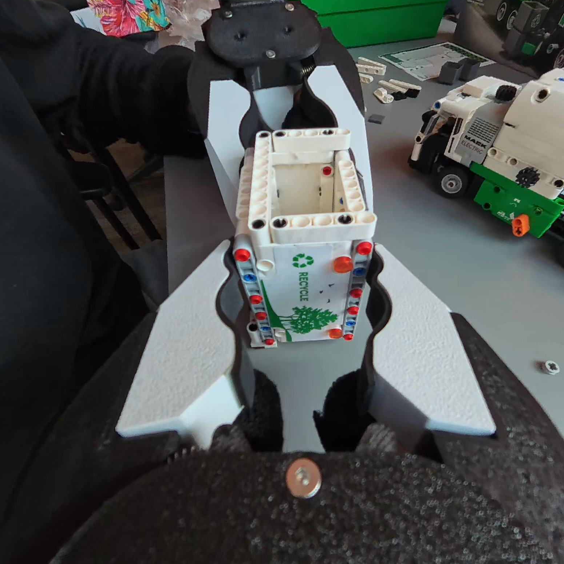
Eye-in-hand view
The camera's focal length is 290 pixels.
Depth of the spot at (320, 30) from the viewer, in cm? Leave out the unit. 18.3
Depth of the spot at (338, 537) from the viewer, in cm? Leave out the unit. 4.3
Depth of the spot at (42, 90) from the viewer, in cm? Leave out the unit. 29.3
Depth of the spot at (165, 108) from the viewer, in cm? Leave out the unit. 29.7
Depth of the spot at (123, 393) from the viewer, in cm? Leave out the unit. 7.2
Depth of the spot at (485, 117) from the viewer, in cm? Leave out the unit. 20.0
